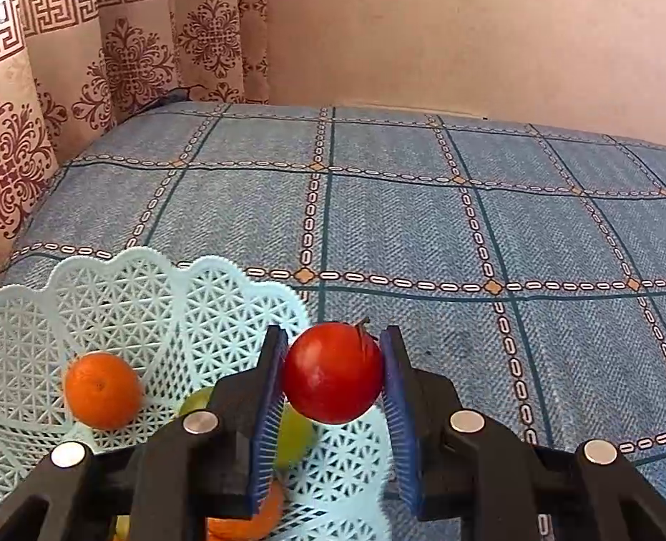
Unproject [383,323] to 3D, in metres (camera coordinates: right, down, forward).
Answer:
(0.030, 0.032, 0.258)

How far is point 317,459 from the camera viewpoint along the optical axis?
0.174m

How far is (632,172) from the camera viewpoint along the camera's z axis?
41.0 centimetres

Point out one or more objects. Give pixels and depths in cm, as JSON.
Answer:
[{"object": "green fruit", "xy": [296, 437], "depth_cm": 17.0}, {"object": "red apple", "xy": [333, 373], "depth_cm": 10.6}]

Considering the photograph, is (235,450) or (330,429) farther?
(330,429)

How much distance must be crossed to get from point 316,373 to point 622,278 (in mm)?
293

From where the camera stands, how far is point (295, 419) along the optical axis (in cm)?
17.3

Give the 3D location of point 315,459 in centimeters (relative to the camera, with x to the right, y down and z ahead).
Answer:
(-0.7, 8.0, 17.5)

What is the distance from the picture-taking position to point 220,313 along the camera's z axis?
0.215 metres

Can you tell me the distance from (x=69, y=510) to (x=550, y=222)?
36.8cm

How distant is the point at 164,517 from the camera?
5.6cm

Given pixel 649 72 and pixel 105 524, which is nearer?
pixel 105 524

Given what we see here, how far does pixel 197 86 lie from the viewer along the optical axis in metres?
0.684

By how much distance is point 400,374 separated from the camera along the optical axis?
9.8cm

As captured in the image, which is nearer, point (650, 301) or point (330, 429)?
point (330, 429)

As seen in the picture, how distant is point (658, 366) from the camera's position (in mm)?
232

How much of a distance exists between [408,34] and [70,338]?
1011 millimetres

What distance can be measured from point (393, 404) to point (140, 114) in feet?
1.617
